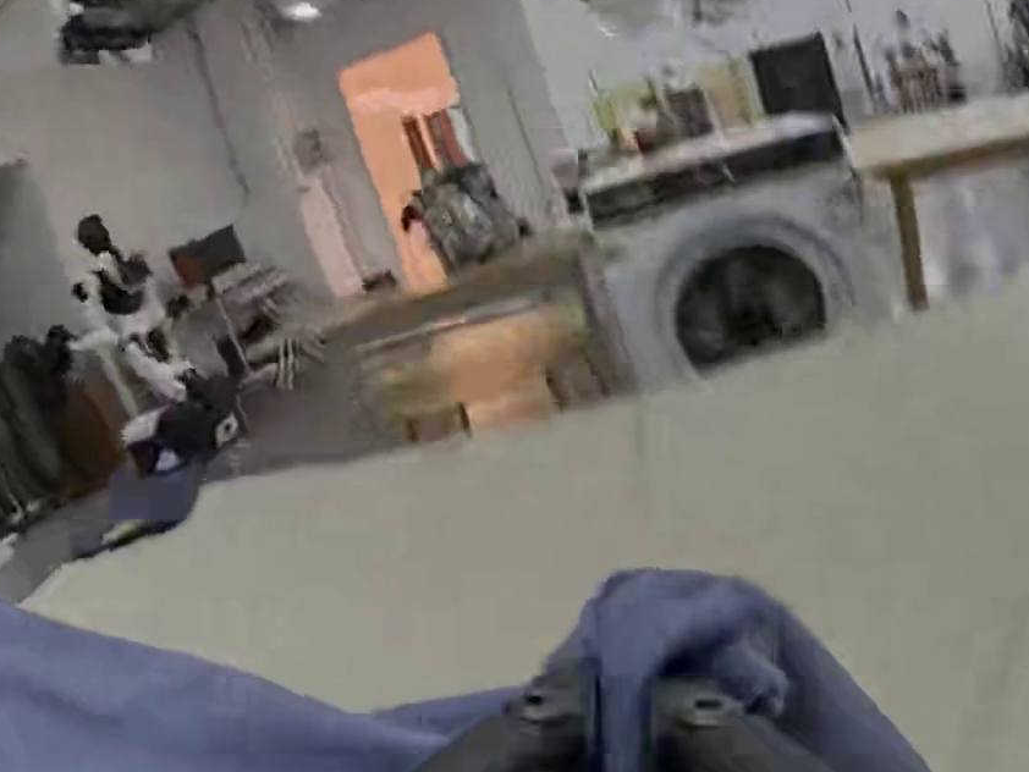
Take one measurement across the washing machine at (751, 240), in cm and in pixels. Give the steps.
True span ≈ 60.7 cm
Edges: (606, 286), (864, 205)
Apparent span = √((864 − 606)² + (286 − 205)²) = 270 px
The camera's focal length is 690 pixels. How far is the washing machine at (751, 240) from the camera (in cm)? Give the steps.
Depth = focal length × true span / apparent span = 690 × 60.7 / 270 = 155.1 cm
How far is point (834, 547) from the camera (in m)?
0.586
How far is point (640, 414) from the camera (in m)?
0.985
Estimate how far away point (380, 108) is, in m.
6.485
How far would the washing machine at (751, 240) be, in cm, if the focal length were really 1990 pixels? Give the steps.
Depth = focal length × true span / apparent span = 1990 × 60.7 / 270 = 447.4 cm
